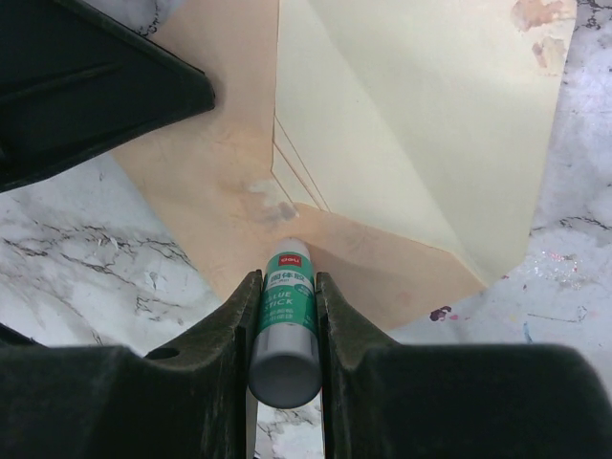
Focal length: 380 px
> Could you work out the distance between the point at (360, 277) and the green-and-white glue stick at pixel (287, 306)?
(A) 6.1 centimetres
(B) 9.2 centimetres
A
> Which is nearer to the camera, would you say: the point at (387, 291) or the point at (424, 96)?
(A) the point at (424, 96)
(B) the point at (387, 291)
A
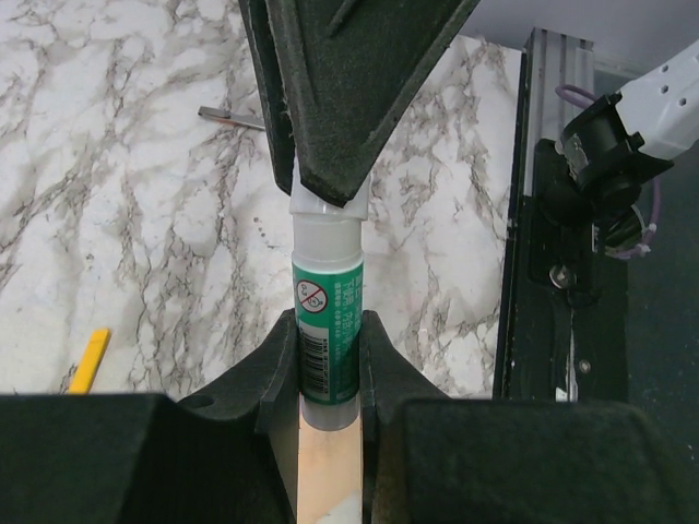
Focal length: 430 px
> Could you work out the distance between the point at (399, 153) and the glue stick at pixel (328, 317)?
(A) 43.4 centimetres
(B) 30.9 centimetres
A
